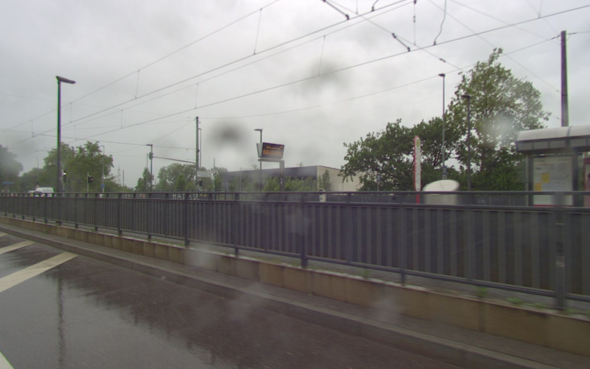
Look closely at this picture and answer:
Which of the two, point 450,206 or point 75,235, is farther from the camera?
point 450,206

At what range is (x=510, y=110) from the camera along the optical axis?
2598 centimetres

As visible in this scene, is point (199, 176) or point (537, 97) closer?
point (537, 97)

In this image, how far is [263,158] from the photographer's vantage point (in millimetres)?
20971

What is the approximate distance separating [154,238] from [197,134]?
48.5 meters

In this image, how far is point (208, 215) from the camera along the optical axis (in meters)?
6.57

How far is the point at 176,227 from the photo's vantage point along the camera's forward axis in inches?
287

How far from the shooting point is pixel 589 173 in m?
12.2

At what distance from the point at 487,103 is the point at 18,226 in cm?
2831

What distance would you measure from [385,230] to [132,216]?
6.15m

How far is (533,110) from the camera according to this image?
26.7 metres

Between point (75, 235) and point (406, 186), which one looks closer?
point (75, 235)

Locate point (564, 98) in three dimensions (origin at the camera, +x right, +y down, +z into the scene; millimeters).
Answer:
(17425, -5383, 25213)

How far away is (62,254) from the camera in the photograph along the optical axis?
9.46m

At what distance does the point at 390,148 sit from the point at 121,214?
28258 mm

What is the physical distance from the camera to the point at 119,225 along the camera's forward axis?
8981mm

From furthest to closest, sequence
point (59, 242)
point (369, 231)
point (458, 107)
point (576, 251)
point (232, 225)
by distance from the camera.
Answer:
point (458, 107), point (59, 242), point (232, 225), point (369, 231), point (576, 251)

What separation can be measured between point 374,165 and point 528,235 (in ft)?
116

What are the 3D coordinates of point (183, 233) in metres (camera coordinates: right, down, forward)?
(-2.04, 0.87, 7.17)

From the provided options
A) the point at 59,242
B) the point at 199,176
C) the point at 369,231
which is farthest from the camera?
the point at 199,176

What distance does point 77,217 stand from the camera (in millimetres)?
10860

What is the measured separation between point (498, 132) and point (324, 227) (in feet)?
84.0

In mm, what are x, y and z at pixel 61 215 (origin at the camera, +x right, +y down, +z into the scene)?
(-7022, 909, 11808)
